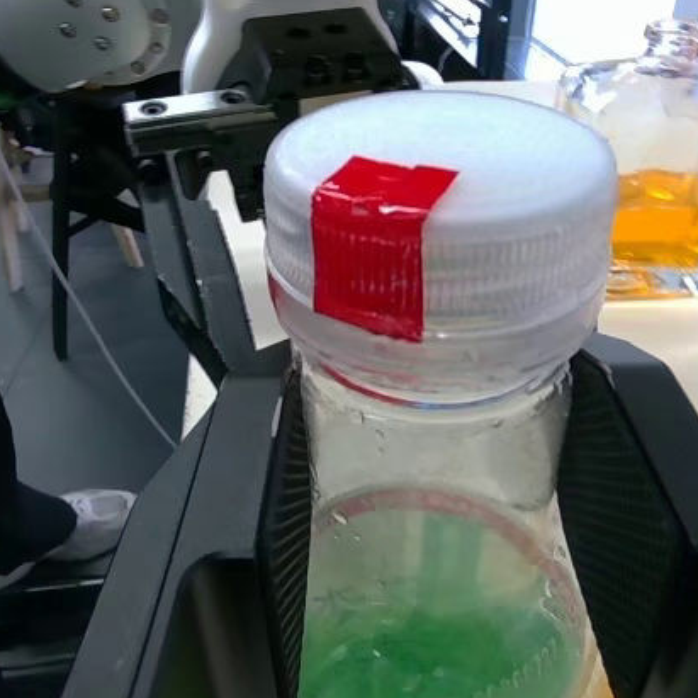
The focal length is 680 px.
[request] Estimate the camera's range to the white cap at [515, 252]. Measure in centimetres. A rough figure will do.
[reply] ~6 centimetres
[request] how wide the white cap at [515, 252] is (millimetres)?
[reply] ~35 millimetres
